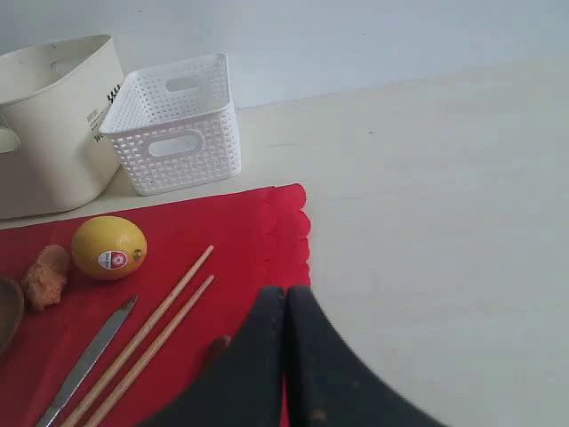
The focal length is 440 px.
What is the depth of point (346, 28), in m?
0.620
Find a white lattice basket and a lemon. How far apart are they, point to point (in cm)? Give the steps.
White lattice basket: at (179, 124), depth ≈ 46.8 cm
Lemon: at (109, 248), depth ≈ 37.4 cm
Difference across the image ≈ 12.6 cm
Depth difference = 46.8 − 37.4 = 9.4 cm
Distance = √(difference across the image² + depth difference²) = √(12.6² + 9.4²) = 15.7 cm
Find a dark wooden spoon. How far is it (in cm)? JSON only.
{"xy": [215, 345], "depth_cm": 32.2}
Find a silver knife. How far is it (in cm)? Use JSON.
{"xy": [84, 361], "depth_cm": 33.3}
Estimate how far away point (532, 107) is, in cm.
54.0
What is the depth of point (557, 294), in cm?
31.6
